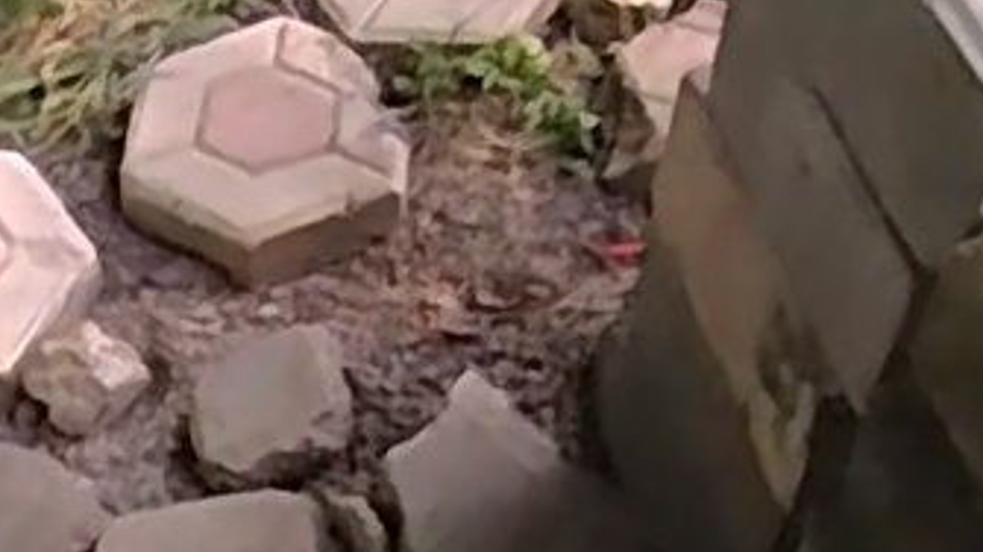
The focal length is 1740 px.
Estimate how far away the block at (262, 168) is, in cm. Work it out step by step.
Endpoints: (121, 150), (409, 150)
Actual size ≈ 20.7 cm
Size in the image = 409 - 121 = 288 px
Depth = focal length * actual size / size in the image = 1740 * 20.7 / 288 = 125.1 cm
